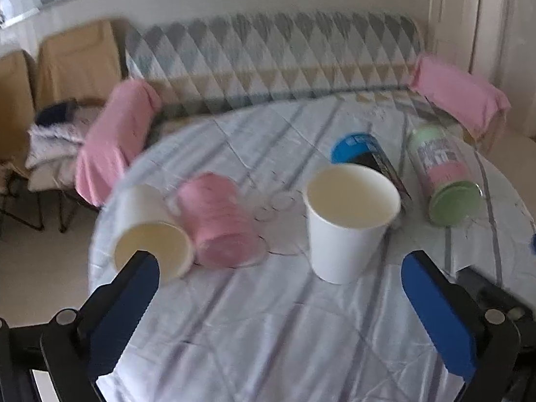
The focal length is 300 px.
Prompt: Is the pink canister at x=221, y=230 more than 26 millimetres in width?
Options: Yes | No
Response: Yes

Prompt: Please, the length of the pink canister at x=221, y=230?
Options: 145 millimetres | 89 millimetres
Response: 89 millimetres

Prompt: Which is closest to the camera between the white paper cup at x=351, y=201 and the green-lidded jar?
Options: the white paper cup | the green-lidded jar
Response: the white paper cup

